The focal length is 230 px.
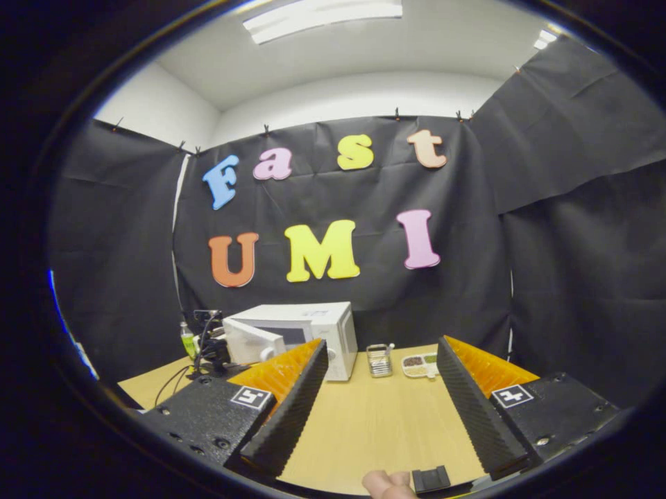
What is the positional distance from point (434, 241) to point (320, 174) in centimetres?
69.3

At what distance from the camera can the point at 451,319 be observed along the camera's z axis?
0.911 m

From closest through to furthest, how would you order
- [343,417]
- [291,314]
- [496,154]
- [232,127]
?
[343,417] → [291,314] → [496,154] → [232,127]

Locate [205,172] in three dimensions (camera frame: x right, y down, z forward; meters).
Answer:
(-0.865, -0.559, 1.217)

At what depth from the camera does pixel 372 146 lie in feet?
3.634

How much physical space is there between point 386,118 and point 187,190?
136.2cm

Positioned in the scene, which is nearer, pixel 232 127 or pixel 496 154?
pixel 496 154

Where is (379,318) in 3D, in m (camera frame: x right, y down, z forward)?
(0.201, 0.357, 0.957)

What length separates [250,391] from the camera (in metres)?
0.071

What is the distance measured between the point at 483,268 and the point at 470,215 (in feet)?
1.010

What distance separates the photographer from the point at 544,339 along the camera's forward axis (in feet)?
1.805

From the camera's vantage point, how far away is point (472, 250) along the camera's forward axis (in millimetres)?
929

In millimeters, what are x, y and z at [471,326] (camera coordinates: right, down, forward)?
(661, 436, 881)

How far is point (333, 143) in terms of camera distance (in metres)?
1.133

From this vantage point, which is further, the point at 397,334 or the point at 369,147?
the point at 369,147

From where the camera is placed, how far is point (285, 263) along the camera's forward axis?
3.512 feet

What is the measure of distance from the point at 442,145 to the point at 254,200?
3.655ft

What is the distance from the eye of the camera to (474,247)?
3.040ft

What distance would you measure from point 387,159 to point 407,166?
12.1cm

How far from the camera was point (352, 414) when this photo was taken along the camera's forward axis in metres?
0.395

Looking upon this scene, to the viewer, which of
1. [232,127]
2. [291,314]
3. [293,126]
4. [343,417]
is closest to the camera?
[343,417]

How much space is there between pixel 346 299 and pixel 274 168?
2.896 feet

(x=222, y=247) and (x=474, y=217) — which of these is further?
(x=222, y=247)
